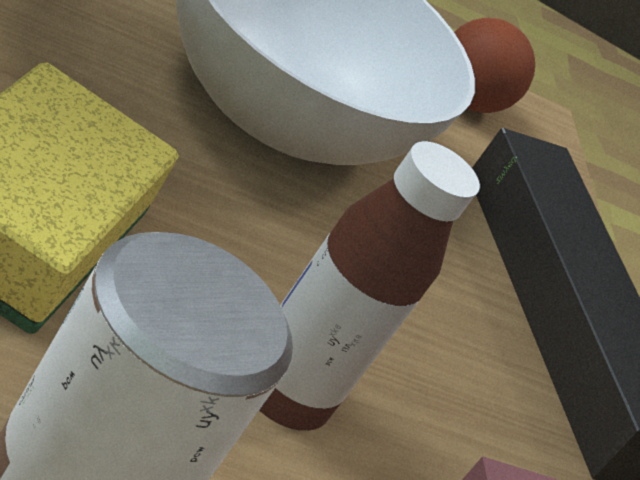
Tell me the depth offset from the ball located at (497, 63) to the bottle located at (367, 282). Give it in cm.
-29.5 centimeters
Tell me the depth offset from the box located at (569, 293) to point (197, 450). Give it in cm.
-29.3 centimeters
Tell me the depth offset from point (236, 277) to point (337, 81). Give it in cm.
36.2 centimeters
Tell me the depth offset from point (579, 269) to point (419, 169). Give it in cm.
-20.1 centimeters
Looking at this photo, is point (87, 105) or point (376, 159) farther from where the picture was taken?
point (376, 159)
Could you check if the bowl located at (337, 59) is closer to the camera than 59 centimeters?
no
